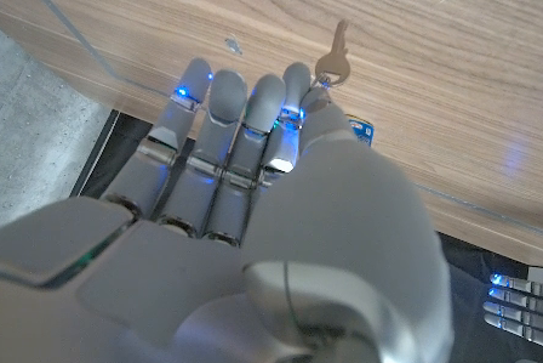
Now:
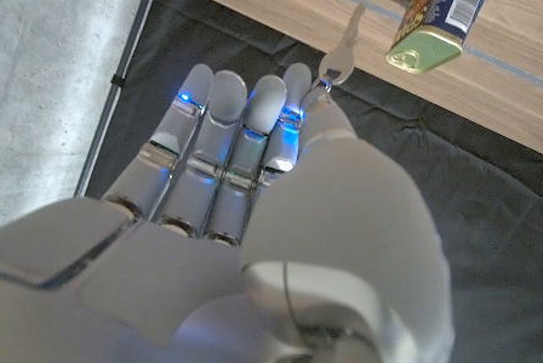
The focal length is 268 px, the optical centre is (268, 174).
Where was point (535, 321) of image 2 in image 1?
out of view
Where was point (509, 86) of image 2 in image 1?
[421, 196]
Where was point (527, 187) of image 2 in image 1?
[470, 275]
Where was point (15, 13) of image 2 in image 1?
out of view
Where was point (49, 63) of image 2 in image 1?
out of view
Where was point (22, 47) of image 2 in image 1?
out of view
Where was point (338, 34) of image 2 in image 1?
hidden
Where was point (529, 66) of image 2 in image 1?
[427, 184]
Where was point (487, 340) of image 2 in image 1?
out of view
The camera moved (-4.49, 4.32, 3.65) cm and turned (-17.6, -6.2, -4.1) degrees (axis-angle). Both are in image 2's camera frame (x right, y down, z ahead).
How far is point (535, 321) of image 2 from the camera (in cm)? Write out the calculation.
Same point in image 1: out of view, so can't triangulate
Depth ≈ 77.6 cm
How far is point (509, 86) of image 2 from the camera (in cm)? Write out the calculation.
Same point in image 1: (421, 196)
Lens distortion: small, but non-square pixels can throw off triangulation
Depth ≈ 45.2 cm
